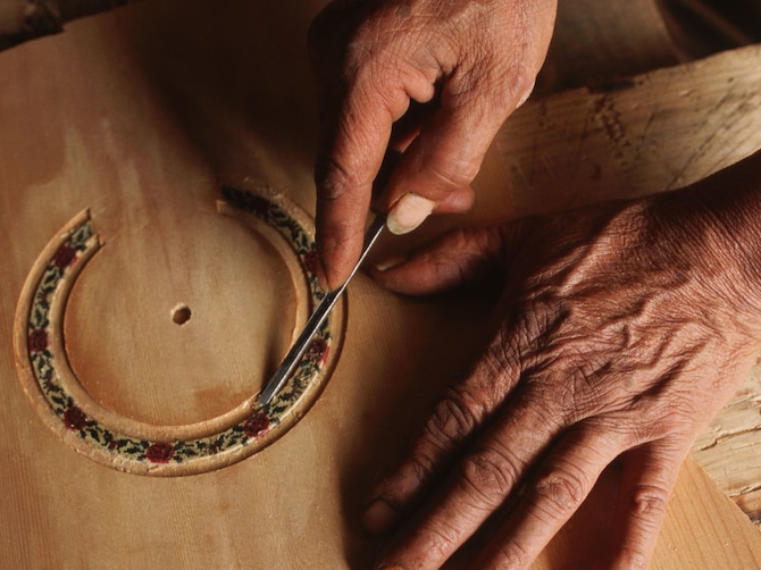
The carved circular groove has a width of 128 mm.
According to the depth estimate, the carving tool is 364 mm from the camera.
